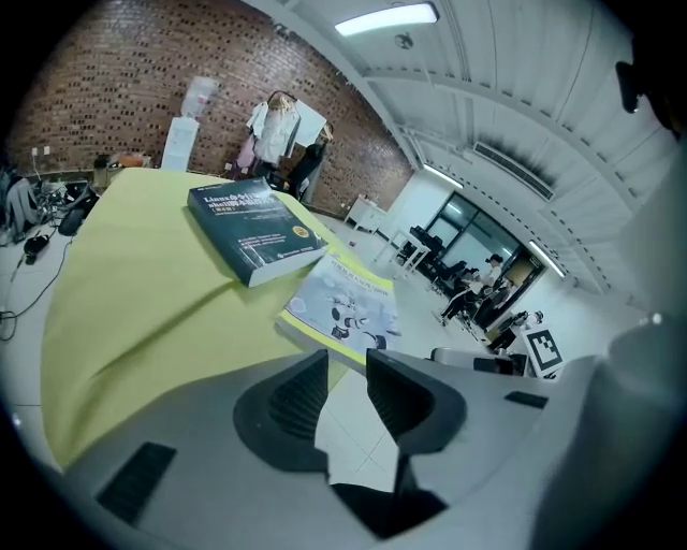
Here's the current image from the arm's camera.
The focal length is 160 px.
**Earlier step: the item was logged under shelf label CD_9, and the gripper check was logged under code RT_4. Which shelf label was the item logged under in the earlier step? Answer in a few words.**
Shelf label CD_9

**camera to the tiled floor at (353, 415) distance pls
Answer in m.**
Maybe 0.83 m.

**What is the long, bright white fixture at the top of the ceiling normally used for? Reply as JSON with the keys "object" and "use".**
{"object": "ceiling light", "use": "lighting the room"}

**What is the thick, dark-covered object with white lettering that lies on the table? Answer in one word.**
Book

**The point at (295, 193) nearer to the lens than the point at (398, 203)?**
yes

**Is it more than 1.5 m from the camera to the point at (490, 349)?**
yes

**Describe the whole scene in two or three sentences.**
A gripper with dark fingers points towards a table covered in a yellow-green cloth, where two printed volumes lie side by side. Behind it is a large room with a brick wall, hanging clothes and a white arched ceiling. On the right, people can be seen near desks and a glass-fronted area.

